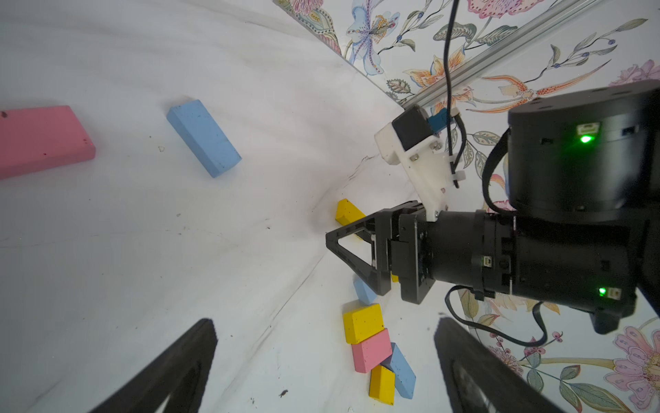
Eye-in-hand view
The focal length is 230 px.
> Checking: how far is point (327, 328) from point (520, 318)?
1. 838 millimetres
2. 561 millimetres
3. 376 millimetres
2
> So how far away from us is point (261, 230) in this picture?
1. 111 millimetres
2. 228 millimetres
2
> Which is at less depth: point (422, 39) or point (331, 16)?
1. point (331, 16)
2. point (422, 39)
1
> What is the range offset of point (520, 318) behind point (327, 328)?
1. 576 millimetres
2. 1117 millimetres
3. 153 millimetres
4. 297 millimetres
4
